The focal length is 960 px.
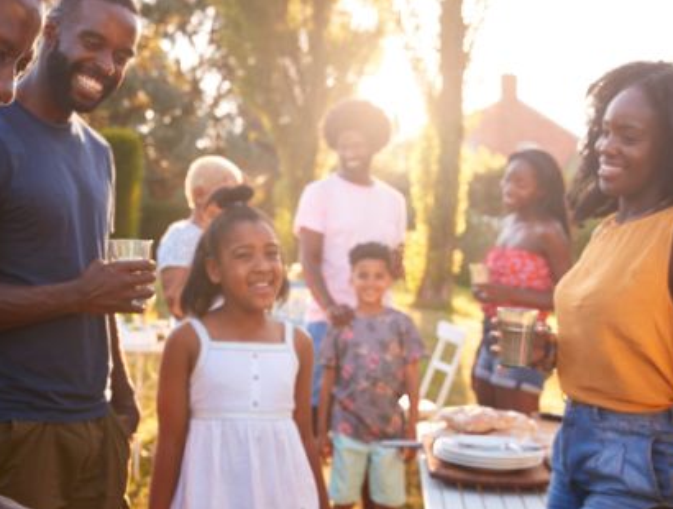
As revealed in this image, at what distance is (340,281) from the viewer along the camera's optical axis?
227 inches

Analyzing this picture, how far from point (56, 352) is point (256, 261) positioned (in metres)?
1.00

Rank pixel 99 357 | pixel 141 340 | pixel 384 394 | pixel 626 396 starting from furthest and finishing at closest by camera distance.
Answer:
pixel 141 340 → pixel 384 394 → pixel 99 357 → pixel 626 396

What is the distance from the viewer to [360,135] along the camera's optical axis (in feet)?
19.4

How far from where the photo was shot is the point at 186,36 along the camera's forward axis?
124 feet

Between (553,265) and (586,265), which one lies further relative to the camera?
(553,265)

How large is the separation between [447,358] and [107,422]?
10487 mm

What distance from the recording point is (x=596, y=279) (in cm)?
278

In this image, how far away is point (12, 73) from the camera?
1.89 meters

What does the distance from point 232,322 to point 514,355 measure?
1.18 metres

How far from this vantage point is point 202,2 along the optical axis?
122ft

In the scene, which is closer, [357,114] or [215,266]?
[215,266]

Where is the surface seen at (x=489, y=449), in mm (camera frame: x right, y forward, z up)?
(633, 3950, -804)

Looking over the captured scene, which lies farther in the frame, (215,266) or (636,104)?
(215,266)

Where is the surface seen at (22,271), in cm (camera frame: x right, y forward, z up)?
(-98, 296, -5)

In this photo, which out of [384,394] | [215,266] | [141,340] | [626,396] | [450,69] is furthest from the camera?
[450,69]

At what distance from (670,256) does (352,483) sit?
3.20 metres

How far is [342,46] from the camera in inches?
839

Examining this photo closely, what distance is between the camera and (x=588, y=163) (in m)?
3.36

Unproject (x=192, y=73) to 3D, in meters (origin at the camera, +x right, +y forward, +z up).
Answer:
(-5.64, 37.54, 7.11)

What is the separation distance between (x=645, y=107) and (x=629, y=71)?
346 mm

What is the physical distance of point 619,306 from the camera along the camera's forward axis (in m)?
2.67

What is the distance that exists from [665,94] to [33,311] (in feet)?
6.35
